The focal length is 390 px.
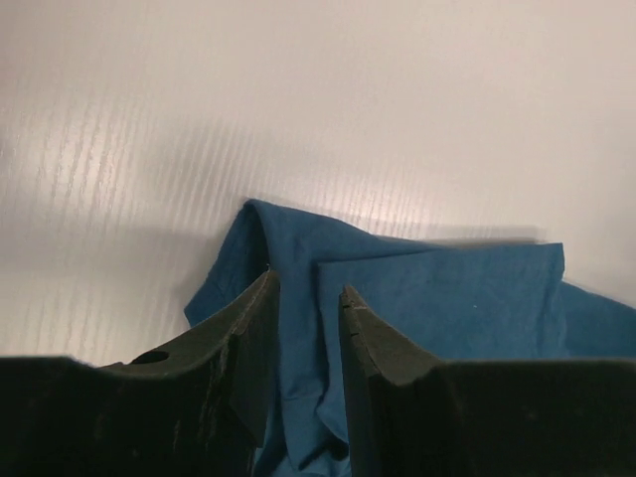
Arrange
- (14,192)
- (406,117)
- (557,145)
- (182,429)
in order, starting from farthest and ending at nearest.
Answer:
(557,145) → (406,117) → (14,192) → (182,429)

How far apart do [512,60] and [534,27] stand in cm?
2.7

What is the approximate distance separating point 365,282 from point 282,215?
5.4 centimetres

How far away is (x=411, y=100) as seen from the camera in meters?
0.22

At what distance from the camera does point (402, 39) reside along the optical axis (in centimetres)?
21.7

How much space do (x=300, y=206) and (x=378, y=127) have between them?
0.207 feet

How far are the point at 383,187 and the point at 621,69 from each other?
208 millimetres

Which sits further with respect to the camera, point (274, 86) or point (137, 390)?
point (274, 86)

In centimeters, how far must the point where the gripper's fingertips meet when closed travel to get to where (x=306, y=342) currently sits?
5.5

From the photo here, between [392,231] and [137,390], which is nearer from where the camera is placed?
[137,390]

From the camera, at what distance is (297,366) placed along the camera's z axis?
7.71 inches

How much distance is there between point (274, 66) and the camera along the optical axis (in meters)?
0.20

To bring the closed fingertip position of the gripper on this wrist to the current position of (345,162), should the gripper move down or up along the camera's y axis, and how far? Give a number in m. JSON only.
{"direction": "up", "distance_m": 0.063}

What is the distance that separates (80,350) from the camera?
184 millimetres

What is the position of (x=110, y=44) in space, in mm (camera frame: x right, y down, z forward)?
(-93, -88, 171)

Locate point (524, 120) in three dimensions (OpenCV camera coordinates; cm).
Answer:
(13.4, -8.0, 25.3)

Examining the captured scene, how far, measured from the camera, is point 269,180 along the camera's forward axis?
8.00 inches

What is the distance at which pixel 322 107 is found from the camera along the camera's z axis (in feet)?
0.68

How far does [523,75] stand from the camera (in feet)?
0.81

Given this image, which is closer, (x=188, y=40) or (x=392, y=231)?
(x=188, y=40)

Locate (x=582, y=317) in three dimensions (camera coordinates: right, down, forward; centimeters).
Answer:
(19.7, 5.6, 28.8)

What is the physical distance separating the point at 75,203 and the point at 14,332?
2.54 inches

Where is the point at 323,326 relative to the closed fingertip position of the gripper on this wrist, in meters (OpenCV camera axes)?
(0.008, 0.022, 0.044)

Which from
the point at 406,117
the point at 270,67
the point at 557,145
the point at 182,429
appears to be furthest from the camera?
the point at 557,145

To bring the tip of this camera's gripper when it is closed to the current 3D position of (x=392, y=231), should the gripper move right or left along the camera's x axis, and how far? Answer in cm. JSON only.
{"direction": "right", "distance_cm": 4.9}

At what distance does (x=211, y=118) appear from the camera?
0.19m

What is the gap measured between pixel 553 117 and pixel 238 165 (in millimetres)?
214
